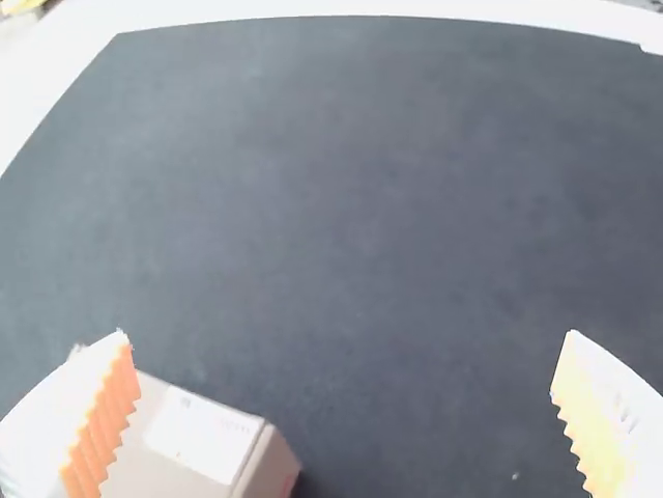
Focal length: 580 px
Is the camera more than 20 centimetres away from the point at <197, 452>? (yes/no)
yes
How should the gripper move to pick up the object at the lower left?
Shift left, then close gently around it.
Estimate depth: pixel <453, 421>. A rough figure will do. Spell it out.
forty-one centimetres
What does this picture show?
A gripper with two ridged fingers is held over a dark, mostly empty surface with a pale border, with a pale, boxy object partly in view at the lower left.
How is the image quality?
The image is somewhat blurry, and the pale areas look overexposed.
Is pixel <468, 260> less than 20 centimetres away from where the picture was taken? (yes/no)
no
